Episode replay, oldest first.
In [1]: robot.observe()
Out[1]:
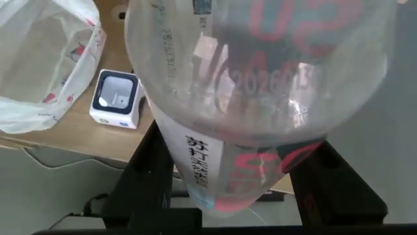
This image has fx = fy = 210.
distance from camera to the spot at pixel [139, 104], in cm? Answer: 52.2 cm
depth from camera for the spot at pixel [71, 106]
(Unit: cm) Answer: 49.4 cm
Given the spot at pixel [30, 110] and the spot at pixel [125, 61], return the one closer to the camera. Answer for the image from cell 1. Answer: the spot at pixel [30, 110]
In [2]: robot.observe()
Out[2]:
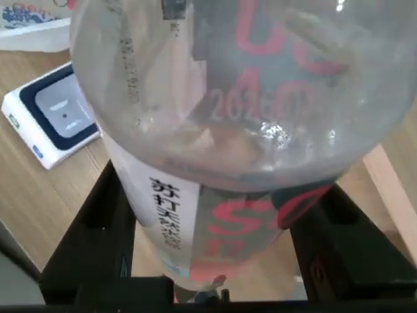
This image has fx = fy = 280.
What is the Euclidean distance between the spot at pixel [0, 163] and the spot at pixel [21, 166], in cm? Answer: 2.3 cm
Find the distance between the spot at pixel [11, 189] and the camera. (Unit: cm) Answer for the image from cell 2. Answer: 33.4 cm
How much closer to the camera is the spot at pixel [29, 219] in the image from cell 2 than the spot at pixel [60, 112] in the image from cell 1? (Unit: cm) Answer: 13.3 cm
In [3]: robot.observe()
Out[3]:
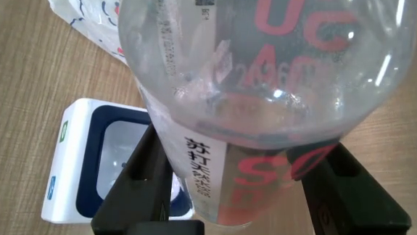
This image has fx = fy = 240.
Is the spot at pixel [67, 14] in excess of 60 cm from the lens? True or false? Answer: false
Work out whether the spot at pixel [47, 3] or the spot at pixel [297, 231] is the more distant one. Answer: the spot at pixel [297, 231]
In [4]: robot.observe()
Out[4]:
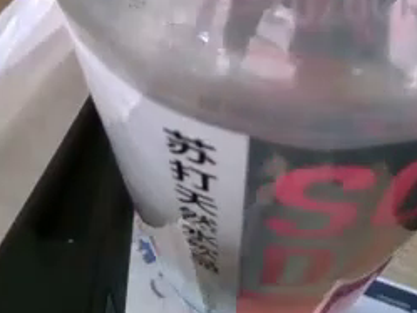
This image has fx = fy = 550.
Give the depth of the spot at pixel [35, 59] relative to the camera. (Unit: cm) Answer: 35.7 cm
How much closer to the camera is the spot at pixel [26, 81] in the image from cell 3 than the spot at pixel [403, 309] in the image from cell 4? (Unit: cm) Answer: 18.3 cm
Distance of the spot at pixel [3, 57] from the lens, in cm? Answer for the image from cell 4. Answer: 34.8 cm
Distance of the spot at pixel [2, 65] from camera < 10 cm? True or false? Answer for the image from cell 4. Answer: false
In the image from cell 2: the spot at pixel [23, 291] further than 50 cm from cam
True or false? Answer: true
